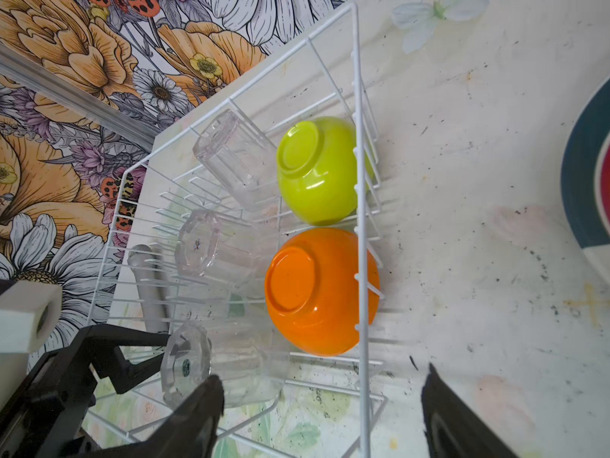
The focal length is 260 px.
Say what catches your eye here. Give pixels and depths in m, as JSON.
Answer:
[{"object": "counter", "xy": [477, 199], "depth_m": 0.214}]

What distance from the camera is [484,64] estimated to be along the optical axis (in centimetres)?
24.5

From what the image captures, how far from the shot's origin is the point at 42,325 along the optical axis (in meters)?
0.17

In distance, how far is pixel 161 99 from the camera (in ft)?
2.27

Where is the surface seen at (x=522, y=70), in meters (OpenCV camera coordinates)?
(0.193, -0.131, 0.222)

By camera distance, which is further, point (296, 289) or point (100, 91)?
point (100, 91)

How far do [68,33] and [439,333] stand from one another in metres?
0.81

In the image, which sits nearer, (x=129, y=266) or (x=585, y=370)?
(x=585, y=370)

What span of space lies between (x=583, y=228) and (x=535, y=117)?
11.4 cm

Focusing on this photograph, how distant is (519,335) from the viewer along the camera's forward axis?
0.17m

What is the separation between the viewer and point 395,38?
32.4cm

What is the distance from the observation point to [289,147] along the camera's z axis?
26.0 cm

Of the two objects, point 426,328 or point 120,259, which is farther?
point 120,259

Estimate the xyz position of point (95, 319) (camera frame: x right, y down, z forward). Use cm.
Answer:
(-53.1, 21.8, 68.1)

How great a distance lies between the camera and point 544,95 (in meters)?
0.21

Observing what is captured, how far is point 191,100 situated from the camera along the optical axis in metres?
0.69

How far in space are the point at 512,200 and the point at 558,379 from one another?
122mm

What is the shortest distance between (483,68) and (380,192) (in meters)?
0.14
